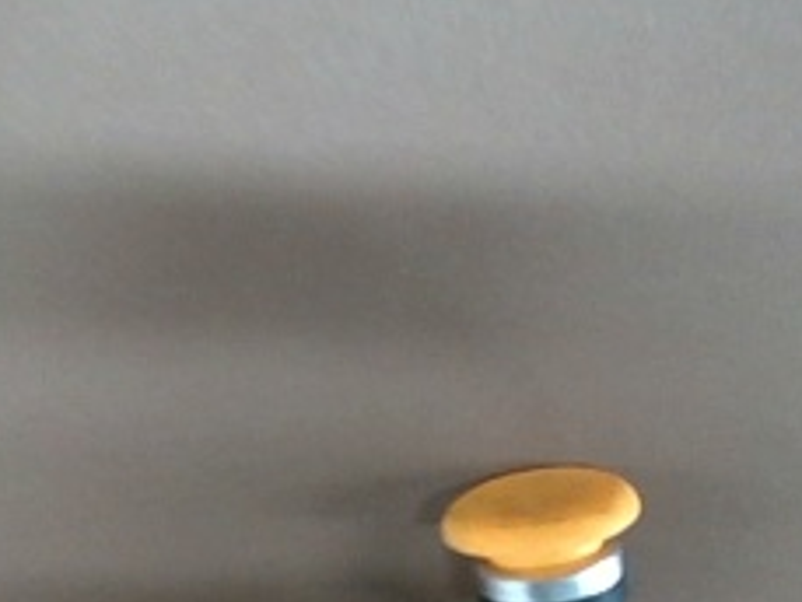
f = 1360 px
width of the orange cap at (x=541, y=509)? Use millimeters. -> 38 millimeters
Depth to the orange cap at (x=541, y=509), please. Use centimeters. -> 26.9 centimeters
